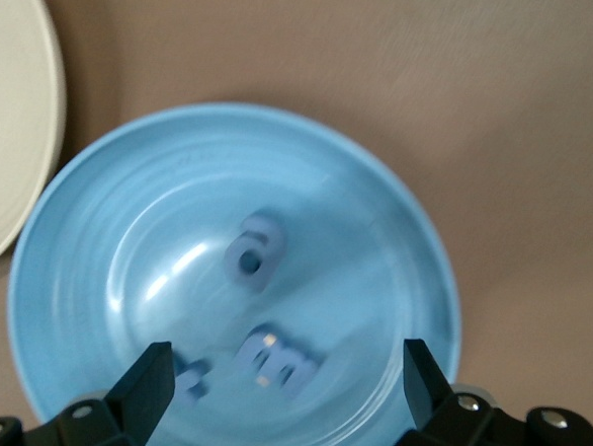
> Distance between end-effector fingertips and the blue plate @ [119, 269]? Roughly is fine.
approx. 10cm
